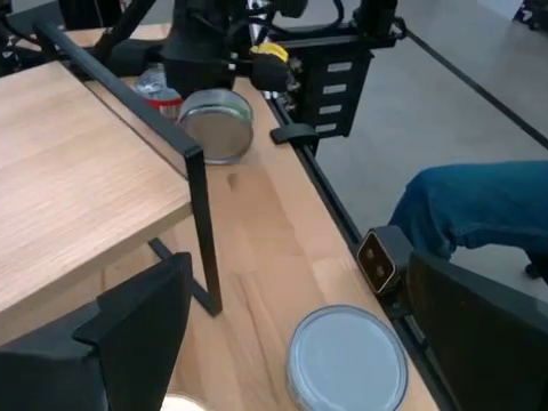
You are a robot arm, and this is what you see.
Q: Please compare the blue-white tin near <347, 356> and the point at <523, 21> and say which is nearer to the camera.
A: The blue-white tin near <347, 356>.
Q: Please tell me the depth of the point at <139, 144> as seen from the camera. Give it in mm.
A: About 231mm.
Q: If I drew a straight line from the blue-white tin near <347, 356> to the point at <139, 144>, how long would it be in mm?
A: About 207mm.
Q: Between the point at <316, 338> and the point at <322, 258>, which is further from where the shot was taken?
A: The point at <322, 258>.
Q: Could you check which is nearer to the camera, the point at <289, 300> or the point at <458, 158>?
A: The point at <289, 300>.
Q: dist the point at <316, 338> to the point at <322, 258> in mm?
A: About 99mm.
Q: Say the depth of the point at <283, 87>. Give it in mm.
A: About 396mm.
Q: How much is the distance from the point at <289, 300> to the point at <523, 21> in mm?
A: About 3588mm.
